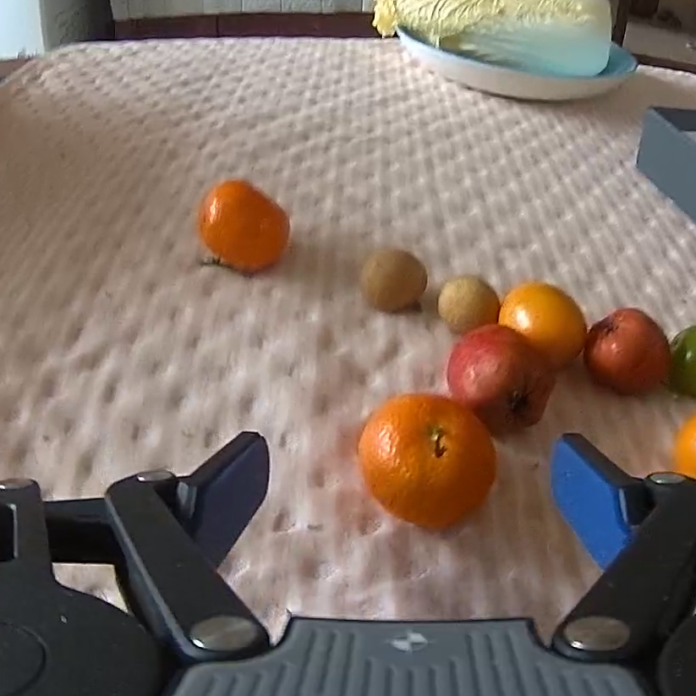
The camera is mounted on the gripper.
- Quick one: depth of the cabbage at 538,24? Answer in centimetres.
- 45.4 centimetres
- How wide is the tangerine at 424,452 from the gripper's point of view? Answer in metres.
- 0.039 metres
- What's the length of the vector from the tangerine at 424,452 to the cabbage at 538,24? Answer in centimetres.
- 39.6 centimetres
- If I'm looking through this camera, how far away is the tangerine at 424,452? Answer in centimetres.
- 16.4 centimetres
